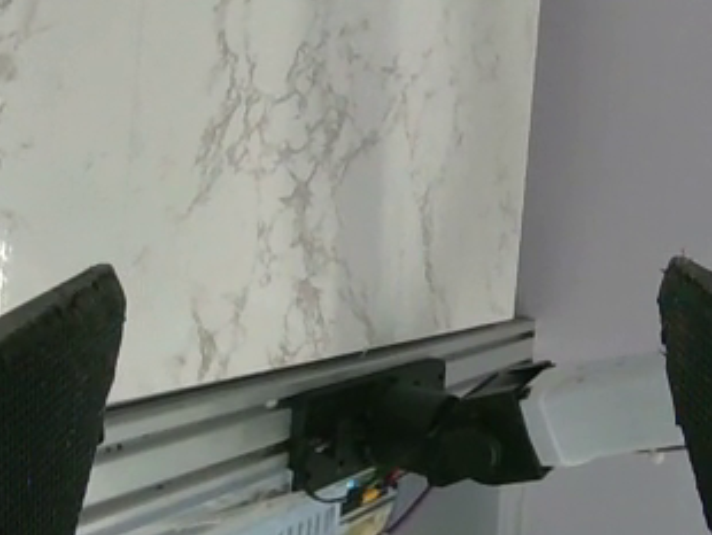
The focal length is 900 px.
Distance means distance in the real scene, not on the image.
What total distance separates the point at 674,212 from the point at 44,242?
24.74 inches

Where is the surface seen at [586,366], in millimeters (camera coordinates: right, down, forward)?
(149, 63, 584)

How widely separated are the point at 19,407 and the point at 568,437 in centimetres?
49.9

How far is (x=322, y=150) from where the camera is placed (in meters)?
0.617

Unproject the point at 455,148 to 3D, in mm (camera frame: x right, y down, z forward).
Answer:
(87, -104, 772)

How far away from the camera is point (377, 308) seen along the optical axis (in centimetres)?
70.2

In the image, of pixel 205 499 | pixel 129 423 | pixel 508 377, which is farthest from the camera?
pixel 508 377

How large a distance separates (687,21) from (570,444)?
0.479 m

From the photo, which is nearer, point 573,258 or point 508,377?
point 508,377

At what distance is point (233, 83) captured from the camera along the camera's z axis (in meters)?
0.536

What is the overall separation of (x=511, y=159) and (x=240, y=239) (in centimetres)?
39.2

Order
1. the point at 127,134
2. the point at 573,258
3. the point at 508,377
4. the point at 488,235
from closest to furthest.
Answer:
the point at 127,134 → the point at 508,377 → the point at 488,235 → the point at 573,258

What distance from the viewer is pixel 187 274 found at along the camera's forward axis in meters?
0.528

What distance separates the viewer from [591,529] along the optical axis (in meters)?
0.927

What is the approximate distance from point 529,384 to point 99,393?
1.560 ft

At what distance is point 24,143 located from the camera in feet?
1.399

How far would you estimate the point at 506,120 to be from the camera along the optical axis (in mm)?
850

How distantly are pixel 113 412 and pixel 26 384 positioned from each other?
0.403 meters

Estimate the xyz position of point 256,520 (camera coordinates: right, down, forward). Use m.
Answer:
(-0.064, 0.162, 0.605)

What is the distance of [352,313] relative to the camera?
2.214ft

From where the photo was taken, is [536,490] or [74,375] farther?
[536,490]

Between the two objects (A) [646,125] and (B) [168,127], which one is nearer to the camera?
(B) [168,127]

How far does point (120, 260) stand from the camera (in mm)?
486
